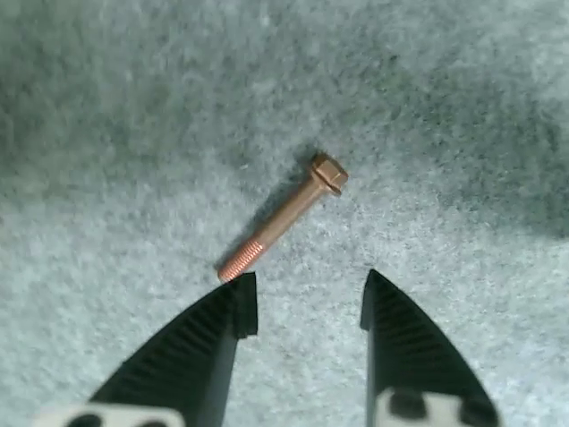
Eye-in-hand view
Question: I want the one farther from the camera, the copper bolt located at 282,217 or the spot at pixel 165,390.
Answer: the copper bolt located at 282,217

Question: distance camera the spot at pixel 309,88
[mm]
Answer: approximately 164 millimeters

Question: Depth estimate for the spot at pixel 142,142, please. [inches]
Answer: approximately 6.5 inches

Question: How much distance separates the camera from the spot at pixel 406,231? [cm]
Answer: approximately 19.2 centimeters

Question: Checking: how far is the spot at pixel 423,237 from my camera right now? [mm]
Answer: approximately 194 millimeters

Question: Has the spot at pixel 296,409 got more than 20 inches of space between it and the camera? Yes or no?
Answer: no

